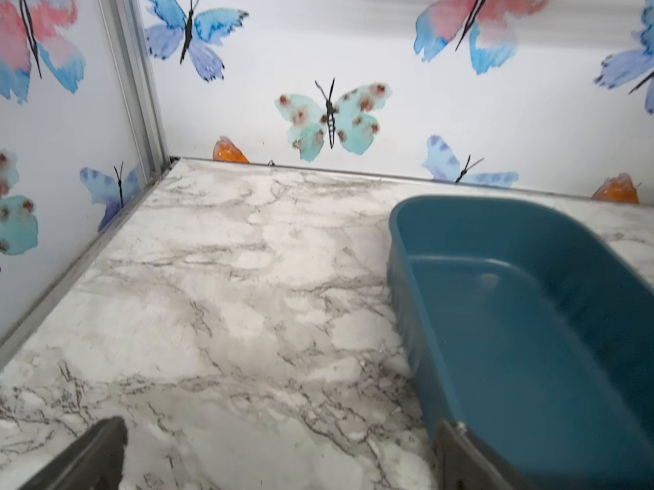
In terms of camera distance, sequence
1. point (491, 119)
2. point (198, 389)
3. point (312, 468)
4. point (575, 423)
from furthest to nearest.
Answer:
point (491, 119) → point (575, 423) → point (198, 389) → point (312, 468)

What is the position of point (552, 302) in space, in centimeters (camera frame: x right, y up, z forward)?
(19.4, -4.7, 32.2)

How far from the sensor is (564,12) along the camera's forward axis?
40.5cm

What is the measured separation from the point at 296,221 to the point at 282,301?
117mm

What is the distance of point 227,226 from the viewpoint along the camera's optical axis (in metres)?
0.357

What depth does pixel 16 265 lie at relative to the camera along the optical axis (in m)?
0.287

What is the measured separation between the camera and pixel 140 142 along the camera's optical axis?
45.3 cm

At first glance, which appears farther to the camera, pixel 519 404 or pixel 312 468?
pixel 519 404

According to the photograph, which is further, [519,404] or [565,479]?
[519,404]

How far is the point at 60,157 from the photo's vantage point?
0.328 metres

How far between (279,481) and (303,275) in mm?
163

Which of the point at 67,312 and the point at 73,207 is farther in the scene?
the point at 73,207

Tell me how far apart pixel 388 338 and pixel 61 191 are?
376mm

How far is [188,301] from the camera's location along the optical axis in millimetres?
274

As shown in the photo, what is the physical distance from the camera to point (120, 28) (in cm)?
38.2

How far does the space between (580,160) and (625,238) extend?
12.2 cm

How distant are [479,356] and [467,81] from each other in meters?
0.327

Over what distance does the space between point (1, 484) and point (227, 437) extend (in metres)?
0.131

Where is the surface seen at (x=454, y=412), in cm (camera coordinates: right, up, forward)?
(5.9, -7.5, 16.8)

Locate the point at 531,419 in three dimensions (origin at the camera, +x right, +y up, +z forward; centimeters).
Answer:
(13.3, -10.9, 24.1)

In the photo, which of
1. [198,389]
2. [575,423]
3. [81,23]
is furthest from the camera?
[81,23]

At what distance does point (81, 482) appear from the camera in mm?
68

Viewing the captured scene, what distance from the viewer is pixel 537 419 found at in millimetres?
242
